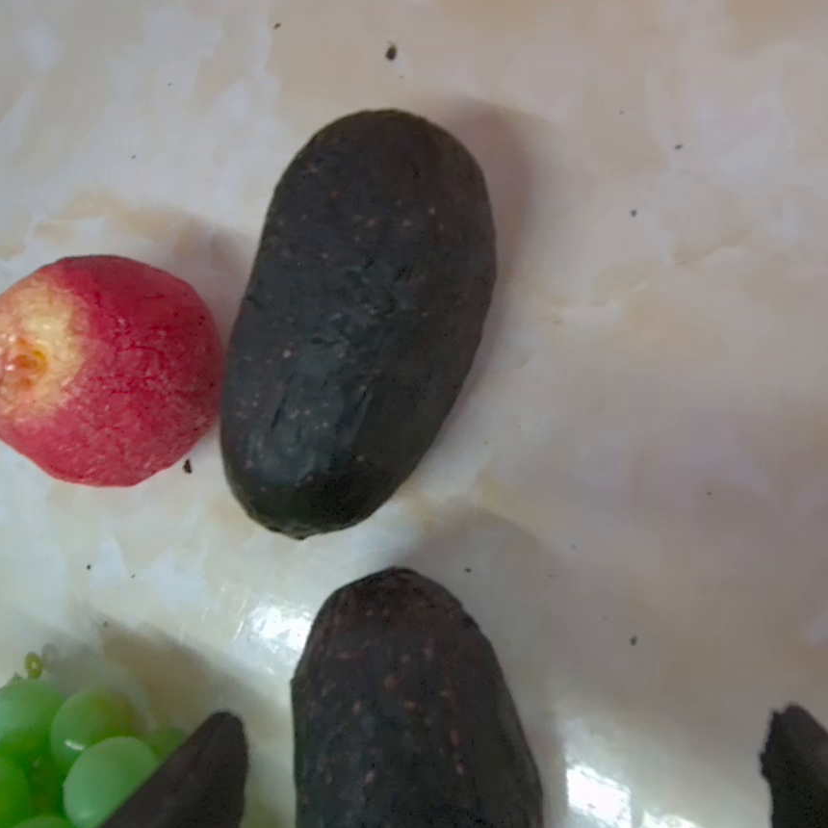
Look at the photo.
Keeping the red fruit at pixel (97, 349) visible while masking the avocado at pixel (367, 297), from which side of the image should a card slide in: right or left?
Answer: Right
Starting at the red fruit at pixel (97, 349) in the picture, which horizontal direction leads away from the avocado, right or left?
Answer: Left
